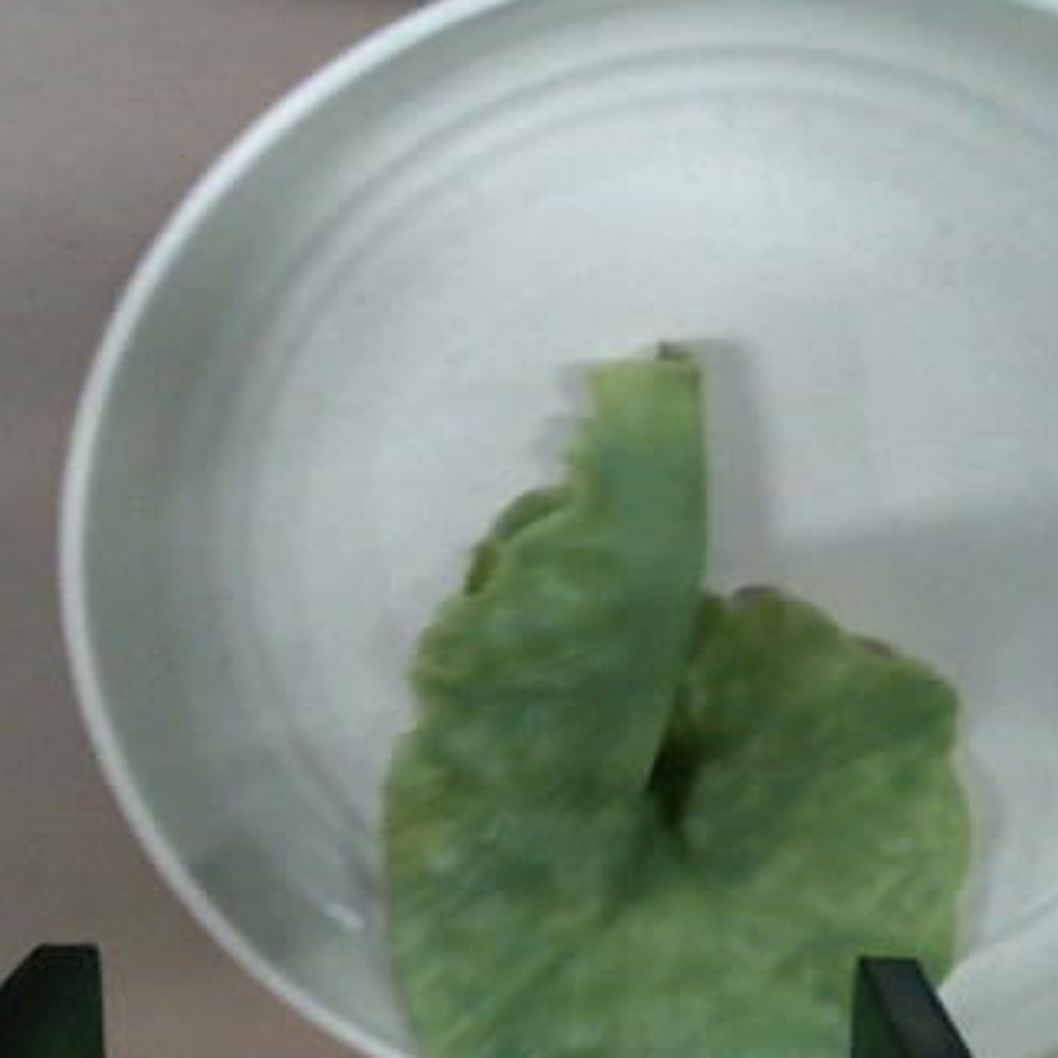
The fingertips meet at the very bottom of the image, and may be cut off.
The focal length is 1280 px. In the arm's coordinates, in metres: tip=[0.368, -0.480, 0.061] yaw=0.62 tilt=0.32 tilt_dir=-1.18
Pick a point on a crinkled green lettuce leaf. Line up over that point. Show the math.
Crinkled green lettuce leaf: pixel (675, 800)
Going straight down, the gripper lands at: (516, 800)
Error right in the image ≈ 0.026 m
Error up in the image ≈ -0.005 m
Image right, in the arm's axes = (cos(yaw), sin(yaw)) = (cos(0.62), sin(0.62)) = (0.814, 0.581)
Image up, in the arm's axes = (-sin(yaw), cos(yaw)) = (-0.581, 0.814)
Move = error right × image right + error up × image up = 0.026 × (0.814, 0.581) + (-0.005) × (-0.581, 0.814) = (0.024, 0.011) m
Goal = tip + move = (0.368, -0.480) + (0.024, 0.011) = (0.392, -0.469) m
Length of the move = √(0.024² + 0.011²) = 0.026 m
Lined up before the move (within 0.02 m)? 0.026 ≥ 0.02, so no
